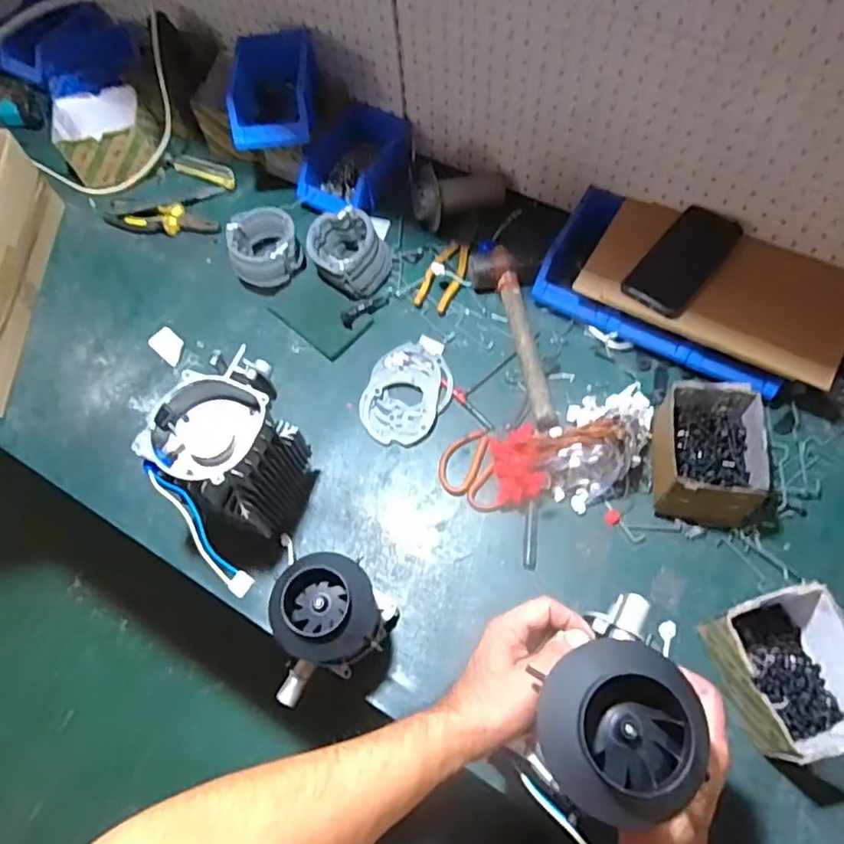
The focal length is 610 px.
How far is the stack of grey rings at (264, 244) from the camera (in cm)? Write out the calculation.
Opposite edges: (252, 209), (277, 289)
True size parallel to the image plane ≈ 12.8 cm
Size in the image = √((277 - 252)² + (289 - 209)²) = 84 px
Depth = focal length × true size / size in the image = 610 × 12.8 / 84 = 93.0 cm
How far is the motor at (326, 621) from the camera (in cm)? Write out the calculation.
Opposite edges: (292, 560), (292, 708)
True size parallel to the image plane ≈ 16.1 cm
Size in the image = 708 - 560 = 148 px
Depth = focal length × true size / size in the image = 610 × 16.1 / 148 = 66.4 cm
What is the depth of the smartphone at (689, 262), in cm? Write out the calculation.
Opposite edges: (724, 215), (647, 307)
True size parallel to the image plane ≈ 15.5 cm
Size in the image = √((724 - 647)² + (307 - 215)²) = 120 px
Depth = focal length × true size / size in the image = 610 × 15.5 / 120 = 78.8 cm
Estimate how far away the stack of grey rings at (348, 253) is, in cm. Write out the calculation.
Opposite edges: (323, 214), (375, 293)
True size parallel to the image plane ≈ 14.0 cm
Size in the image = √((375 - 323)² + (293 - 214)²) = 95 px
Depth = focal length × true size / size in the image = 610 × 14.0 / 95 = 89.9 cm
